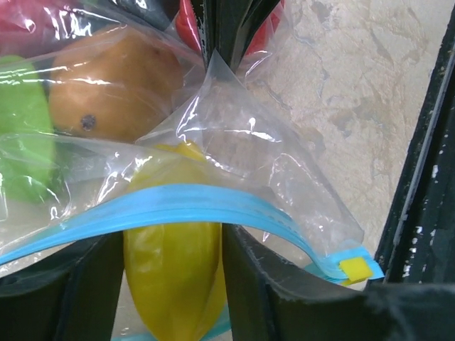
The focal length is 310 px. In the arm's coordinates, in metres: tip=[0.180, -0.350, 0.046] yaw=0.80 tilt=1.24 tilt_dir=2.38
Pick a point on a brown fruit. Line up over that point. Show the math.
Brown fruit: pixel (117, 74)
Spot straight below the gripper: (174, 222)
Gap right in the picture ≈ -0.028 m
Gap up in the picture ≈ 0.066 m
Picture right, in the arm's axes = (cos(yaw), sin(yaw)) = (cos(0.80), sin(0.80)) = (0.697, 0.717)
Picture up, in the arm's axes = (-sin(yaw), cos(yaw)) = (-0.717, 0.697)
Move = gap right * picture right + gap up * picture up = -0.028 * (0.697, 0.717) + 0.066 * (-0.717, 0.697) = (-0.067, 0.026) m
Target = tip + move = (0.180, -0.350) + (-0.067, 0.026) = (0.113, -0.324) m
Length of the move = sqrt((-0.067)^2 + 0.026^2) = 0.072 m
Already lined up (within 0.02 m)? 0.072 >= 0.02, so no
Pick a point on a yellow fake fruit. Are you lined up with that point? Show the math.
Yellow fake fruit: pixel (173, 264)
Spot straight below the gripper: (174, 222)
Gap right in the picture ≈ 0.002 m
Gap up in the picture ≈ -0.023 m
Picture right, in the arm's axes = (cos(yaw), sin(yaw)) = (cos(0.80), sin(0.80)) = (0.697, 0.717)
Picture up, in the arm's axes = (-sin(yaw), cos(yaw)) = (-0.717, 0.697)
Move = gap right * picture right + gap up * picture up = 0.002 * (0.697, 0.717) + (-0.023) * (-0.717, 0.697) = (0.018, -0.015) m
Target = tip + move = (0.180, -0.350) + (0.018, -0.015) = (0.198, -0.365) m
Length of the move = sqrt(0.018^2 + (-0.015)^2) = 0.023 m
Lined up (within 0.02 m)? 0.023 >= 0.02, so no
